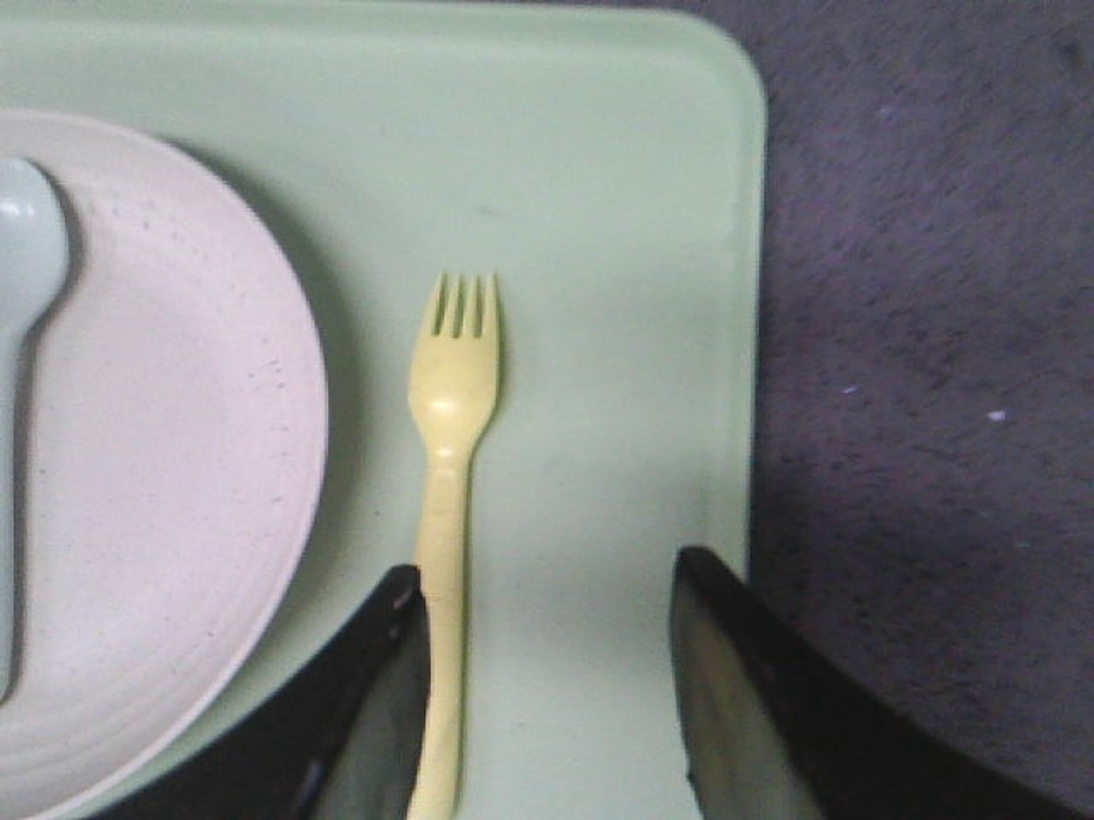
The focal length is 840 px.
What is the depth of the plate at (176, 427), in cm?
22.7
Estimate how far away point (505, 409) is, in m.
0.249
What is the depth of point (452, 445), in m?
0.243
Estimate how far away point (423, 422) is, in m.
0.246
